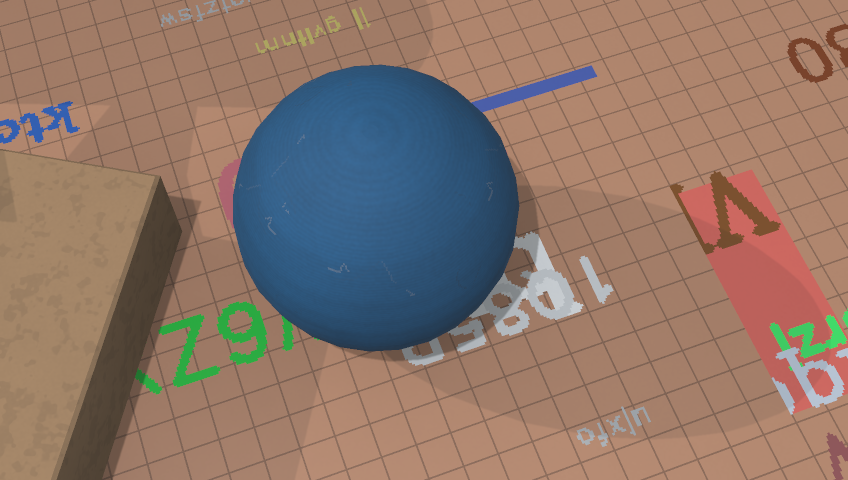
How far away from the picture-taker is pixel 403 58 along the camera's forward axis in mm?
308

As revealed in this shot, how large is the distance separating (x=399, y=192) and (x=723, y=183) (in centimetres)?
10.3

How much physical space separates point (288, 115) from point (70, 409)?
73 millimetres

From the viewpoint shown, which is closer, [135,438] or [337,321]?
[337,321]

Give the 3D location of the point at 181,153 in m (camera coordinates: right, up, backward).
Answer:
(-0.060, 0.022, -0.295)

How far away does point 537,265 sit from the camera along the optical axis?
281 millimetres

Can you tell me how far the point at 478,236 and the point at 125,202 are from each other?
8.0cm

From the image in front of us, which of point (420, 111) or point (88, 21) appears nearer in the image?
point (420, 111)

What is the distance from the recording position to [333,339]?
242 mm

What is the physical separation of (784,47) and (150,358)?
179 millimetres

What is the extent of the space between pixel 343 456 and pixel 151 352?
0.051 metres

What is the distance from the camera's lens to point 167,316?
0.275 metres

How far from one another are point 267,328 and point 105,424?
42 mm

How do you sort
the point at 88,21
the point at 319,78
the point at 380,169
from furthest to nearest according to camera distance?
1. the point at 88,21
2. the point at 319,78
3. the point at 380,169

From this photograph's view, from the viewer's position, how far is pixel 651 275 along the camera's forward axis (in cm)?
27.9

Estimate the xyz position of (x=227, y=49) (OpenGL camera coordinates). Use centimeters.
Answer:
(-5.1, 5.0, -31.0)

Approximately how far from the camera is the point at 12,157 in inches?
10.32

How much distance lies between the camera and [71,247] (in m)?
0.252

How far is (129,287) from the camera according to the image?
0.253m

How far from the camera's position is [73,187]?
0.259 meters

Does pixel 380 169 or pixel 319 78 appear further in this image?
pixel 319 78

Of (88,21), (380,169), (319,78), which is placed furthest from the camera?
(88,21)

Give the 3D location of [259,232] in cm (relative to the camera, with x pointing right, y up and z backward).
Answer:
(-3.2, 0.1, -23.3)
